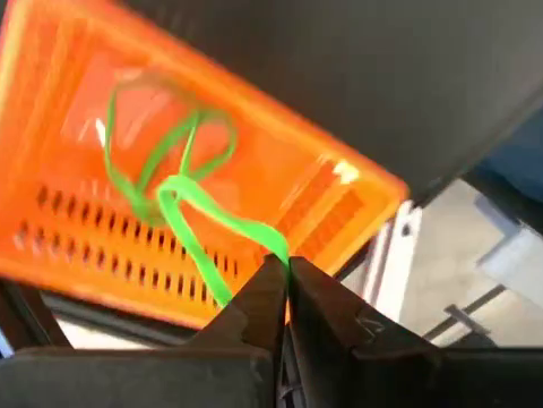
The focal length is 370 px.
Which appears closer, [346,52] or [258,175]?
[346,52]

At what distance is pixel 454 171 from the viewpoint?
0.240 meters

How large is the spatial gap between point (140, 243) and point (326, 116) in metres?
0.134

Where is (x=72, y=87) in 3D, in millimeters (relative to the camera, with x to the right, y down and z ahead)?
(-95, -55, 169)

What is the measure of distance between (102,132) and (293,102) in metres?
0.101

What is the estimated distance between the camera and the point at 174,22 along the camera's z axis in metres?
0.163

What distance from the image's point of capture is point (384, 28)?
0.585ft

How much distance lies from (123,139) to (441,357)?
0.189 m

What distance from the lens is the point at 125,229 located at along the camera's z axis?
222 mm

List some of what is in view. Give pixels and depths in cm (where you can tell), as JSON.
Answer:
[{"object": "orange basket", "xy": [139, 297], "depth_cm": 21.1}, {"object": "green rubber band", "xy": [222, 243]}]

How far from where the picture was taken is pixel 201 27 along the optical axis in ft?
0.544

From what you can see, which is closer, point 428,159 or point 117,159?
point 117,159

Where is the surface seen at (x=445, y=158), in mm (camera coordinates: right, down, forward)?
(108, -29, 233)

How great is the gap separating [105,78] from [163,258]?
0.112m

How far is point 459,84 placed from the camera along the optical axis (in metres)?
0.203

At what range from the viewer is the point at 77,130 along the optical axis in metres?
0.184

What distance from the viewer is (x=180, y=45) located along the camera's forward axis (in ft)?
0.556
